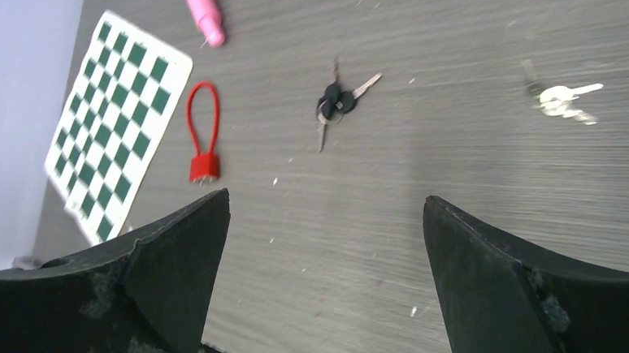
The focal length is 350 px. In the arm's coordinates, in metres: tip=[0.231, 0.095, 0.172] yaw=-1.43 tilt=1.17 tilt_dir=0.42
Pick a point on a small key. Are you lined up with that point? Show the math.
Small key: pixel (345, 105)
Going straight down, the gripper lands at: (434, 215)
Error right in the picture ≈ -0.075 m
Error up in the picture ≈ 0.106 m
Picture right, in the arm's axes = (cos(yaw), sin(yaw)) = (cos(-1.43), sin(-1.43)) = (0.140, -0.990)
Picture up, in the arm's axes = (-sin(yaw), cos(yaw)) = (0.990, 0.140)
Move = error right × picture right + error up × picture up = -0.075 × (0.140, -0.990) + 0.106 × (0.990, 0.140) = (0.094, 0.089) m
New position = tip + move = (0.231, 0.095) + (0.094, 0.089) = (0.325, 0.184) m
Distance to move = √(0.094² + 0.089²) = 0.129 m
Lined up (within 0.02 m)? 0.129 ≥ 0.02, so no
